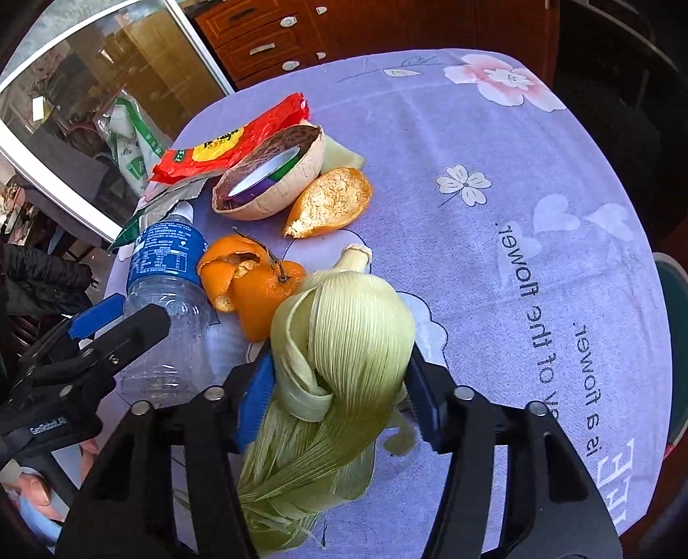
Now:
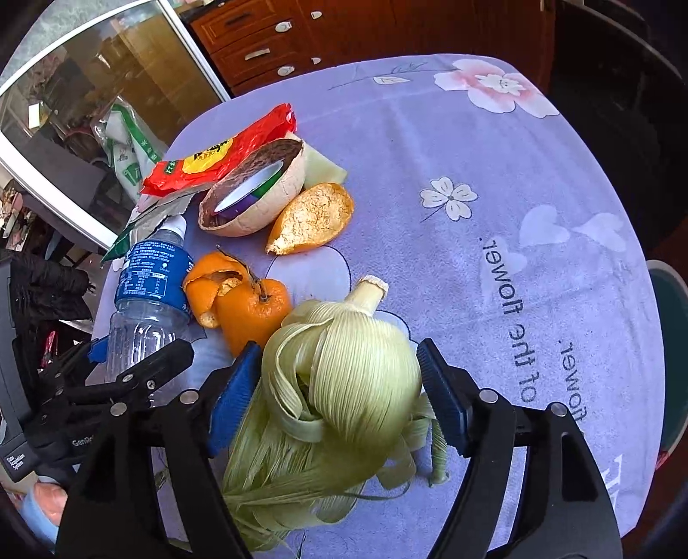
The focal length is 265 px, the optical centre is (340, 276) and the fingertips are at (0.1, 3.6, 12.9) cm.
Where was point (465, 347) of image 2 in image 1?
[484, 328]
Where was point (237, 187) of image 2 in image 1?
[251, 173]
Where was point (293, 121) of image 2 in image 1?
[306, 110]
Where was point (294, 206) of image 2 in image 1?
[312, 189]
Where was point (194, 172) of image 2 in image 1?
[204, 160]
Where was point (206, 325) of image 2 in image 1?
[220, 309]
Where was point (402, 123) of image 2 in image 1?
[415, 113]
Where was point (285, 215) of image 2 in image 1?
[304, 198]
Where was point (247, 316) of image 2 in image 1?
[266, 298]
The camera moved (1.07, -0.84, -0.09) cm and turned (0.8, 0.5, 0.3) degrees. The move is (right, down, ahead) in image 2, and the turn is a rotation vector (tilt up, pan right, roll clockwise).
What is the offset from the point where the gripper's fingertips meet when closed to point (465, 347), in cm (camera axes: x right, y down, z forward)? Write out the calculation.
Match in image 1: (484, 328)
Lens distortion: too large to triangulate
Depth ≈ 12.7 cm
Right of the camera ≈ 6.7 cm
Down from the camera ≈ 3.8 cm
Offset = (right, down, depth) - fingertips = (6.7, 3.8, 12.7) - (0.1, 3.6, 12.9) = (6.6, 0.2, -0.2) cm
Between the fingers? no
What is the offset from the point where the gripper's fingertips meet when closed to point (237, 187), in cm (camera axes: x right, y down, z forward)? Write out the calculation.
Match in image 1: (251, 173)
Lens distortion: too large to triangulate
Depth ≈ 21.1 cm
Right of the camera ≈ -9.1 cm
Down from the camera ≈ -7.8 cm
Offset = (right, down, depth) - fingertips = (-9.1, -7.8, 21.1) - (0.1, 3.6, 12.9) = (-9.2, -11.4, 8.2) cm
Between the fingers? no
